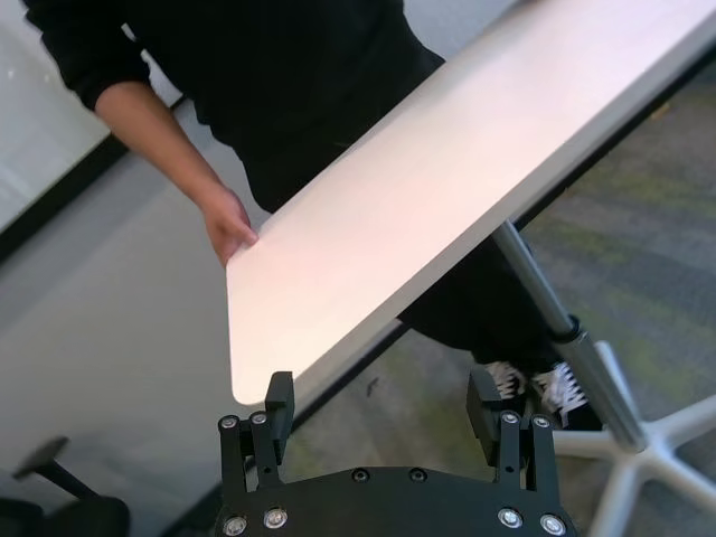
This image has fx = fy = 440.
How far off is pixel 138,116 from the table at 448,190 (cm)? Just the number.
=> 45.6
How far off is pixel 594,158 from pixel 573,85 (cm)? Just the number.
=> 144.4
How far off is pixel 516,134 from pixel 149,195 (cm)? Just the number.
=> 105.5
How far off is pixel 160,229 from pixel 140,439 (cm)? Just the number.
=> 71.2
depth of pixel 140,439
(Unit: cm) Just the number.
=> 141.3
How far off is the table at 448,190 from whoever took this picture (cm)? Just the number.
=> 34.7
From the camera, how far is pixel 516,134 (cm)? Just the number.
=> 33.9
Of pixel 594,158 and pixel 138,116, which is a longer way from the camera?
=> pixel 594,158
